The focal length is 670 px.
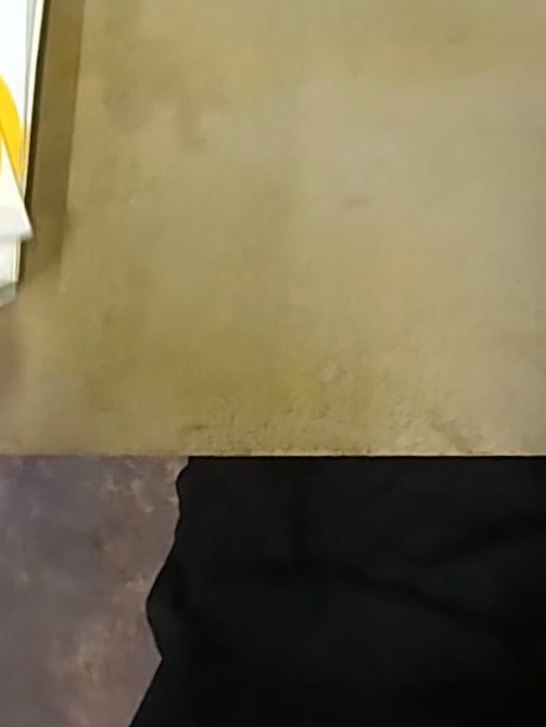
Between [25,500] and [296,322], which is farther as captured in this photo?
[25,500]

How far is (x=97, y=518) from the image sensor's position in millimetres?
1156

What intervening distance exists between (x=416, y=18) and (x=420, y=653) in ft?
1.090

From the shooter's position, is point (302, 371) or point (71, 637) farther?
point (71, 637)

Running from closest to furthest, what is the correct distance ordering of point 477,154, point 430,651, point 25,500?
point 477,154 < point 430,651 < point 25,500

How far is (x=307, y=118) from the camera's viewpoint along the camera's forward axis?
0.340 m

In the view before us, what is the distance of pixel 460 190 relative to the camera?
33.8 cm

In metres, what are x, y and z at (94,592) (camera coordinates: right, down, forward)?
(-0.300, 0.382, 1.195)

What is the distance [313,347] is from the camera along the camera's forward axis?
361mm

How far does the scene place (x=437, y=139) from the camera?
33.7 centimetres

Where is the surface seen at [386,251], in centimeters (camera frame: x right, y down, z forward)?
(6.0, -6.0, 34.8)

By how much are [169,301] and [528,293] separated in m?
0.189

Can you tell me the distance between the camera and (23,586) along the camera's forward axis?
1.213m

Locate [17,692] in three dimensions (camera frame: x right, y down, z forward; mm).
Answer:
(-451, 576, 1275)

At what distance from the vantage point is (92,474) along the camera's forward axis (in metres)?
1.141

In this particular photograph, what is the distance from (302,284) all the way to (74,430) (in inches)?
5.86

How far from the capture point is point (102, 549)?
46.09 inches

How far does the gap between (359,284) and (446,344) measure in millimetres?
55

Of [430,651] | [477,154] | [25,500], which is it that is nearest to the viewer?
[477,154]

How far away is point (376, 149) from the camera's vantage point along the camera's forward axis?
1.115ft

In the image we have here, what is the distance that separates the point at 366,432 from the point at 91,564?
942mm

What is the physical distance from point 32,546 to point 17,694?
0.287m

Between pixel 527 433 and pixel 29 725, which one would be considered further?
pixel 29 725
